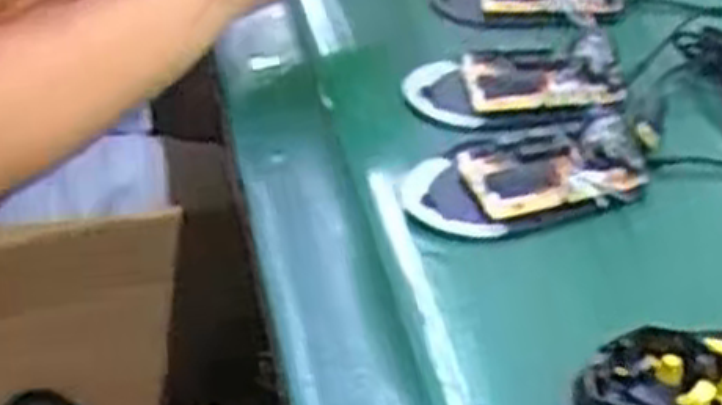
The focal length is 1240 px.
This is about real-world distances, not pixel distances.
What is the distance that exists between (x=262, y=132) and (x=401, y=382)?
0.200 meters

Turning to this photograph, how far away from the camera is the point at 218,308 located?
2.649 feet

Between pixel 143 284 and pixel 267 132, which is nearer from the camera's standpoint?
pixel 267 132

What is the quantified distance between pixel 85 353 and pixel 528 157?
38.0cm

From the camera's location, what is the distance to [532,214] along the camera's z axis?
1.784 feet

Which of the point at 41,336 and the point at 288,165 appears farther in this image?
the point at 41,336

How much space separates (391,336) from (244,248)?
306 mm

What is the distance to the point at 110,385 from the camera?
32.54 inches

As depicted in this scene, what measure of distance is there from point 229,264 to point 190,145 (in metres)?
0.188

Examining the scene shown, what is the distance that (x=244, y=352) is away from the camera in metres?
0.817

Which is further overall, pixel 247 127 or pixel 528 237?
pixel 247 127

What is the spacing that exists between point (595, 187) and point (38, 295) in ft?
1.319

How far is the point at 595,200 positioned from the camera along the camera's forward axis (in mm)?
549

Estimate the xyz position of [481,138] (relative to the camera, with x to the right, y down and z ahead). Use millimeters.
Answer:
(57, -30, 587)

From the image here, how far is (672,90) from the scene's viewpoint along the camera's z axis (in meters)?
0.617

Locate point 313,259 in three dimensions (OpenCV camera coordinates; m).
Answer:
(-0.020, 0.025, 0.533)

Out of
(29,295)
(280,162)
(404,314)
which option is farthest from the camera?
(29,295)

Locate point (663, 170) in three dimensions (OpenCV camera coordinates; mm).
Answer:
(141, -15, 572)

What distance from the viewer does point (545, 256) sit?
20.78 inches

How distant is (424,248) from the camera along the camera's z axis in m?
0.537

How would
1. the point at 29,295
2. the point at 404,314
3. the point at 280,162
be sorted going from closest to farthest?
the point at 404,314 < the point at 280,162 < the point at 29,295

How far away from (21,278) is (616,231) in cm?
40.9

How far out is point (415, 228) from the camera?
54.8cm
